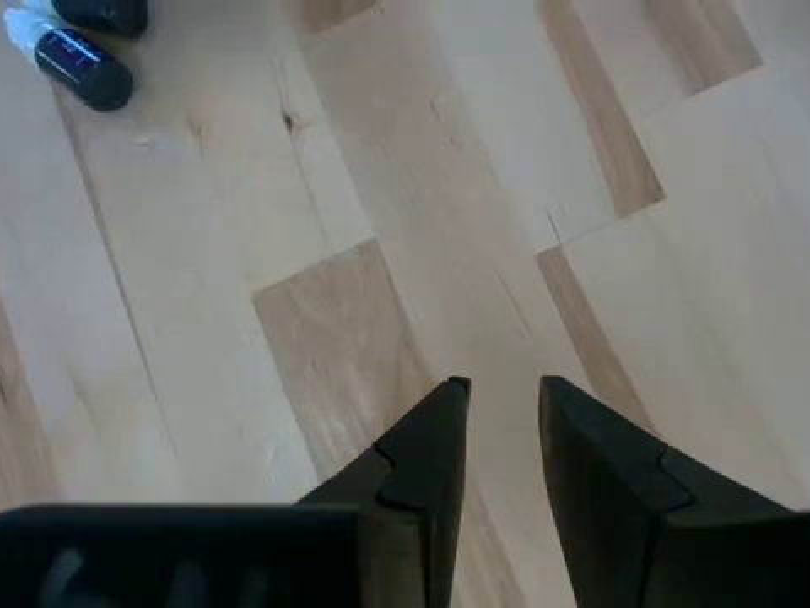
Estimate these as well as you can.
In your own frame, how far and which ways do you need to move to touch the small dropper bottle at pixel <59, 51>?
14.1 centimeters left, 7.4 centimeters up and 9.9 centimeters forward
